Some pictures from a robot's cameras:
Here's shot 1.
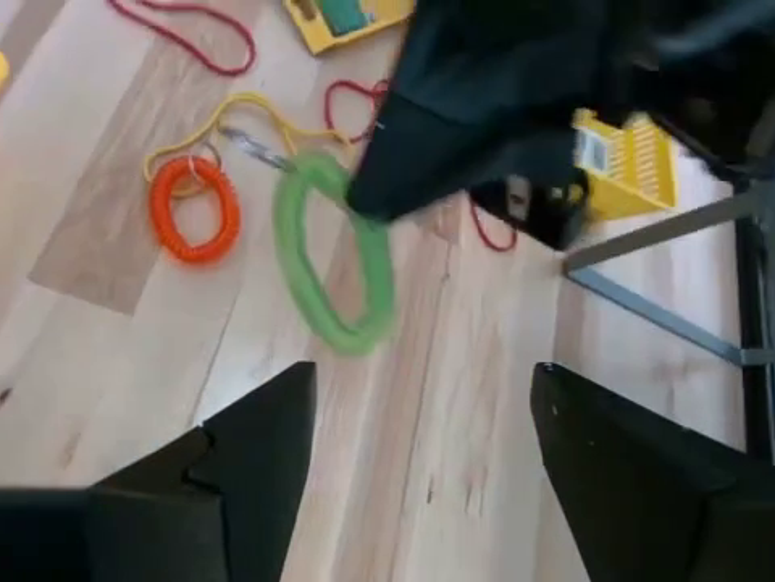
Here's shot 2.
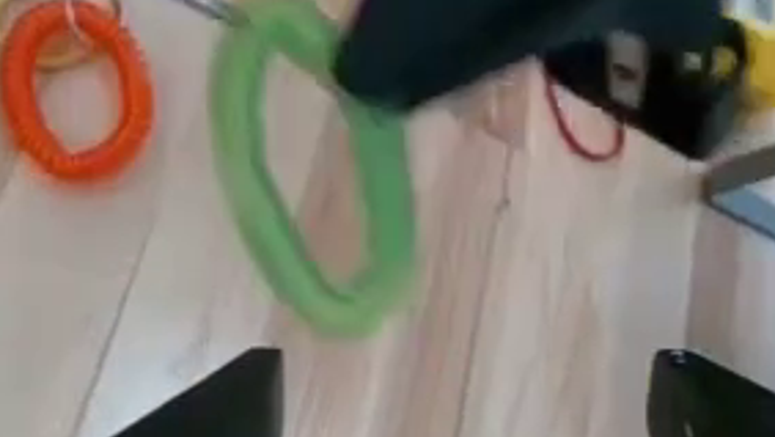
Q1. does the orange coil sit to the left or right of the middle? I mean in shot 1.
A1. left

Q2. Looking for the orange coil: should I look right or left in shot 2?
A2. left

